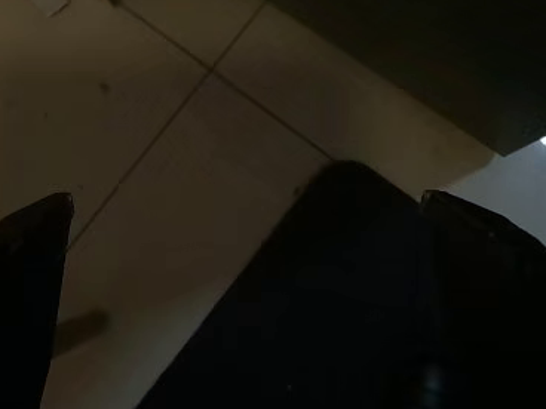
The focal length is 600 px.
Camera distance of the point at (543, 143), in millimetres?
715mm.
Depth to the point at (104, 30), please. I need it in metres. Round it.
0.77m.
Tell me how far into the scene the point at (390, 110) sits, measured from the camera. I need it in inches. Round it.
29in.
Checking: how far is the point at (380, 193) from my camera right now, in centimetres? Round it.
72cm.
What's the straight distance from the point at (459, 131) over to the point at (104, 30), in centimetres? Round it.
47cm.
